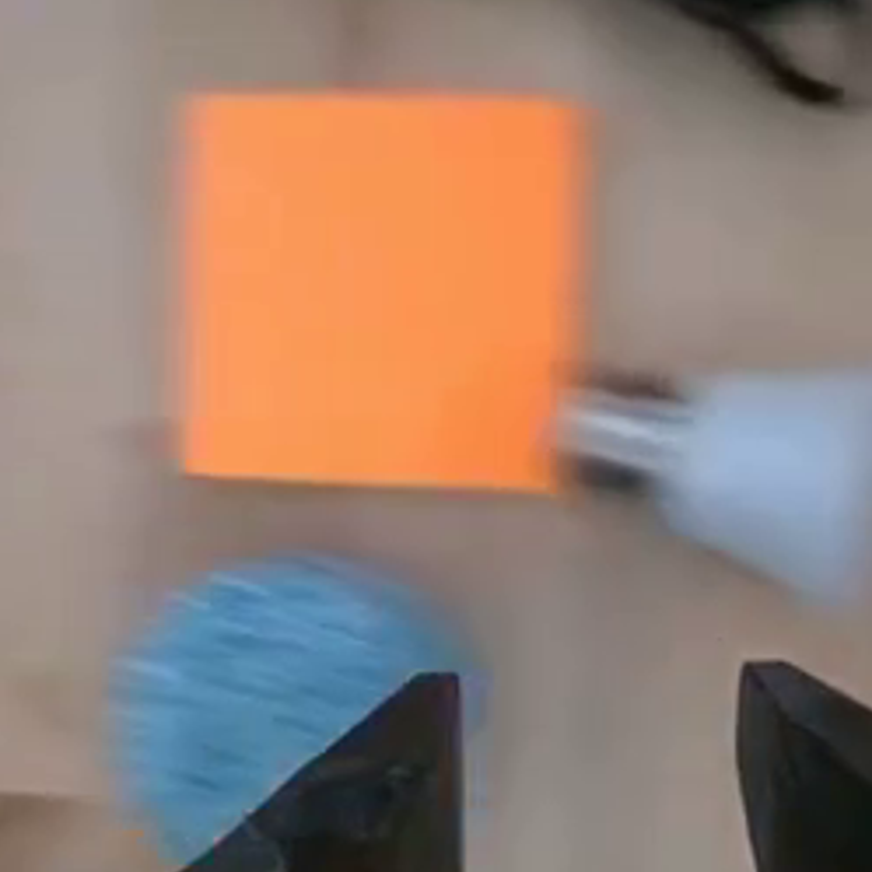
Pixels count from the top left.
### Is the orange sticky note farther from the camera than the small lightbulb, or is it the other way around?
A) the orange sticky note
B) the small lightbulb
A

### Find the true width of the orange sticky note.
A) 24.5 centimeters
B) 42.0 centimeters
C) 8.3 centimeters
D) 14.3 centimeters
C

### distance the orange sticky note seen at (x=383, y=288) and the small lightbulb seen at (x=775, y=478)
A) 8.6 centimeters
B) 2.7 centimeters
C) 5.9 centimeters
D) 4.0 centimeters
A

